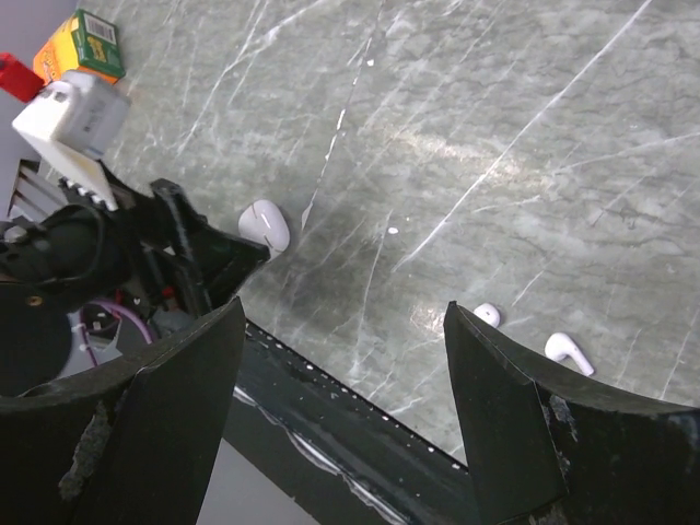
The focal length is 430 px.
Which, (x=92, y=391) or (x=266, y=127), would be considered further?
(x=266, y=127)

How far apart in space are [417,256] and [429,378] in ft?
0.302

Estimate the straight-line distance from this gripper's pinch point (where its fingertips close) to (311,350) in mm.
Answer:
238

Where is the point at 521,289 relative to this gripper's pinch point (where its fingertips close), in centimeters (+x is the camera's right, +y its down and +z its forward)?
(11.6, 0.1, 14.1)

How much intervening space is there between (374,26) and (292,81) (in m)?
0.090

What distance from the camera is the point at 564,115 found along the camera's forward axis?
28.0cm

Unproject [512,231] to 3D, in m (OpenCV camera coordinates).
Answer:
(0.106, -0.020, 0.294)

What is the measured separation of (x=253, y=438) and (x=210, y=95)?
13.75 inches

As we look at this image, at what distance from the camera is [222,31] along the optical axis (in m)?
0.447

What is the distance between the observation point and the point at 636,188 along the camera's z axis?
0.259 metres

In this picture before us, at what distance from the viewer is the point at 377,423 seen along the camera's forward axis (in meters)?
0.339

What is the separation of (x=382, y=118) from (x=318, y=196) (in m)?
0.085

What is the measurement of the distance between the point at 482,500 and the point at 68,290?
0.844ft

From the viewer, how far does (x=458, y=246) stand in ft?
1.027

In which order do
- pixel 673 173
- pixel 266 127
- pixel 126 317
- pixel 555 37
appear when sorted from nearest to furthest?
pixel 673 173
pixel 555 37
pixel 266 127
pixel 126 317

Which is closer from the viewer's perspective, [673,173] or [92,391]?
[92,391]

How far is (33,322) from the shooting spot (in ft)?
0.620

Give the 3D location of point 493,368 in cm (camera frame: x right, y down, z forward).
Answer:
(3.0, 2.4, 9.4)

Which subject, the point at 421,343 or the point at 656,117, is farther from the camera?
the point at 421,343

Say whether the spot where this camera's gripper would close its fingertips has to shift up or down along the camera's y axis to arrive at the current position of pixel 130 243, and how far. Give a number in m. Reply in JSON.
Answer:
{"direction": "up", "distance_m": 0.029}

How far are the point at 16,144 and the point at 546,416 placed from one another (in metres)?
0.819

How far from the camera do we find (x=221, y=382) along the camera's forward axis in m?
0.125

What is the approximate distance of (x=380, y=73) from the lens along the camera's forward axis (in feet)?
1.150

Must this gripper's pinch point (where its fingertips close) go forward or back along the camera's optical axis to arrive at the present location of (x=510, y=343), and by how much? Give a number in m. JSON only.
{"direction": "back", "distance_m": 0.045}

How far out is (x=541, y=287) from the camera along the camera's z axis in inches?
11.17

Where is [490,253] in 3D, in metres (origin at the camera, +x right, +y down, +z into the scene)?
(0.093, -0.005, 0.301)

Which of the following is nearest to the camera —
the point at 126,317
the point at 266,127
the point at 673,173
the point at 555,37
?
the point at 673,173
